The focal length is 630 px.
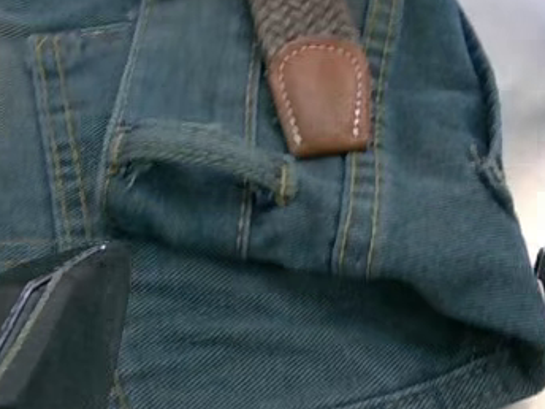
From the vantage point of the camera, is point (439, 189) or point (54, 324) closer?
point (54, 324)

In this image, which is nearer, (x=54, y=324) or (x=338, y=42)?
(x=54, y=324)

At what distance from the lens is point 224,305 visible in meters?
0.172

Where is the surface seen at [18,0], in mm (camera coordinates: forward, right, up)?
(229, -90, 72)

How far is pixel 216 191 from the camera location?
0.571 ft

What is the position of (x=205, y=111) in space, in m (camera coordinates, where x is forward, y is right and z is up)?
(0.191, -0.020, 0.027)

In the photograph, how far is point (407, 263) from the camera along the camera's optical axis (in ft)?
0.543

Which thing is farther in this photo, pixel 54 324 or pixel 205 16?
pixel 205 16

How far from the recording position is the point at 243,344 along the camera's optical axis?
0.555ft

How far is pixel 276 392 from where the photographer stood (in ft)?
0.537

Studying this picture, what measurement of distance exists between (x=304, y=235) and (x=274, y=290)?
0.018 metres

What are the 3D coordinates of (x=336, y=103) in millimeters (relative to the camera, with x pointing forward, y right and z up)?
(188, 19, 29)

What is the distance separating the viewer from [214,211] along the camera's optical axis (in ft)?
0.568

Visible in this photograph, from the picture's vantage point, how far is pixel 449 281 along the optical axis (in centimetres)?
16.5

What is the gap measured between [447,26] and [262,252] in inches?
4.33

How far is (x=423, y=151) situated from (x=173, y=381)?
0.328ft

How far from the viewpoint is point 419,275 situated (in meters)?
0.165

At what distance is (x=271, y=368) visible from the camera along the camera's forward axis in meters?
0.167

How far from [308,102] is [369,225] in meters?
0.043

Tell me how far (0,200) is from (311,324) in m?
0.100

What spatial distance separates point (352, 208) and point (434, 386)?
0.176ft
